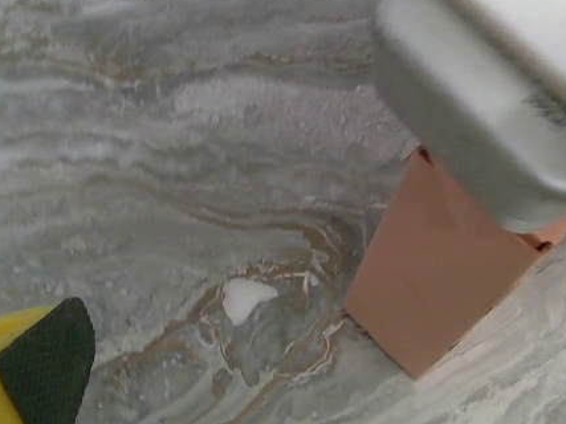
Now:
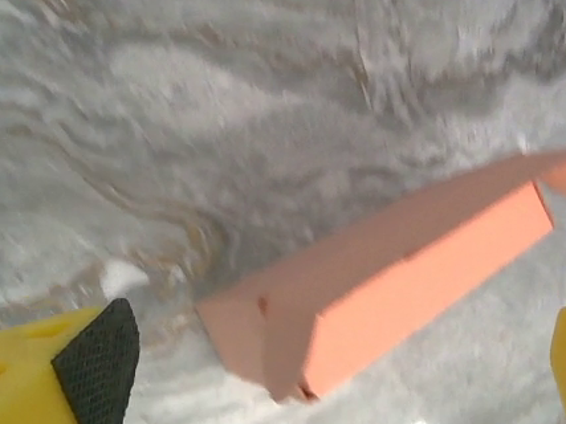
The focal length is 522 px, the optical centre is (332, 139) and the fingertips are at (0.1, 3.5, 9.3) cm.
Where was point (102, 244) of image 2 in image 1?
[214, 267]
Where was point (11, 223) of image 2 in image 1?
[107, 268]
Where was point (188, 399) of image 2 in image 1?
out of view
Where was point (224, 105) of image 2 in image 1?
[300, 110]
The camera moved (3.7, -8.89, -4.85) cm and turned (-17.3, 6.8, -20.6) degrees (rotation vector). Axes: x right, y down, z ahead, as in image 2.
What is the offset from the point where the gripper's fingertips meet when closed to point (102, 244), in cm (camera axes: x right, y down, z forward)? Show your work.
Match in image 1: (214, 267)
Lens distortion: small
With the camera's turn undone = (214, 267) rotated by (17.3, -6.8, 20.6) degrees = (140, 50)
Shift in y = 50 - 244 = -194 px
Pixels from centre = 50 - 139 = -89 px
Depth = (focal length * move down - pixels from centre * move ahead) / shift = (522 * (-8.89) - (-89) * (-4.85)) / (-194) = (-4640.58 - 431.65) / (-194) = -5072.23 / (-194) = 26.1 cm
Right of the camera = (x - centre x) * depth / focal length = (102 - 332) * 26.1 / 522 = -11.5 cm
Down from the camera = (y - centre y) * depth / focal length = (244 - 139) * 26.1 / 522 = 5.2 cm
From the fingertips = (right, down, depth) - fingertips = (-11.5, 5.2, 26.1) - (0.1, 3.5, 9.3) = (-11.6, 1.7, 16.8) cm
Would the fingertips close on that exact spot? no
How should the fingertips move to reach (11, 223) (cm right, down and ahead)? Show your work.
Match in image 1: (107, 268)
Lens distortion: small
With the camera's turn undone = (107, 268) rotated by (17.3, -6.8, 20.6) degrees = (27, 10)
Shift in y = 10 - 223 = -213 px
Pixels from centre = 10 - 139 = -129 px
Depth = (focal length * move down - pixels from centre * move ahead) / shift = (522 * (-8.89) - (-129) * (-4.85)) / (-213) = (-4640.58 - 625.65) / (-213) = -5266.23 / (-213) = 24.7 cm
Right of the camera: about -15.4 cm
Down from the camera: about 4.0 cm
From the fingertips = (right, down, depth) - fingertips = (-15.4, 4.0, 24.7) - (0.1, 3.5, 9.3) = (-15.5, 0.5, 15.4) cm
Would the fingertips close on that exact spot? no
